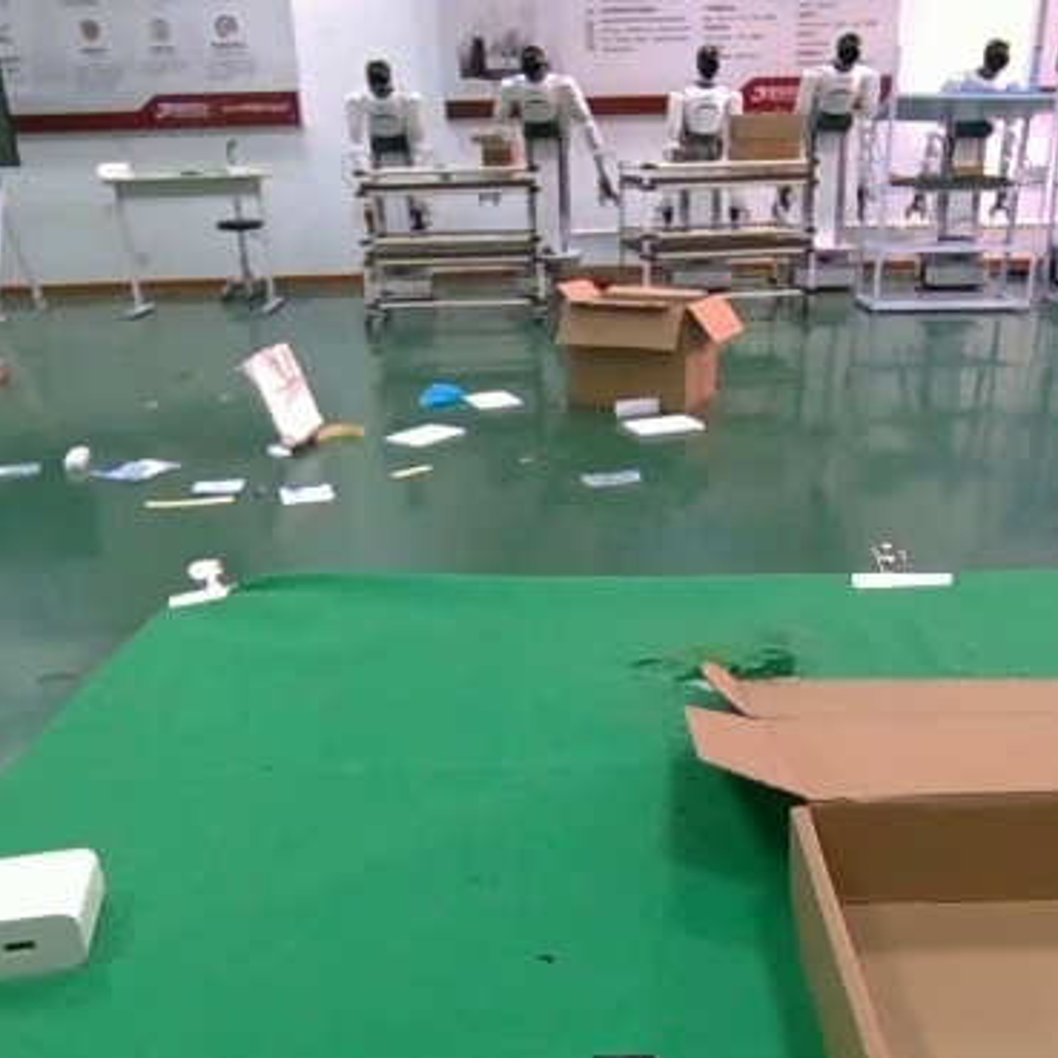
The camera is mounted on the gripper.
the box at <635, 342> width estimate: 0.36 m
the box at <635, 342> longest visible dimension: 0.56 m
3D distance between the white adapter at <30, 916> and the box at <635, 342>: 3.70 m
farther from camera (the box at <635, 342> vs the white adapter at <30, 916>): the box
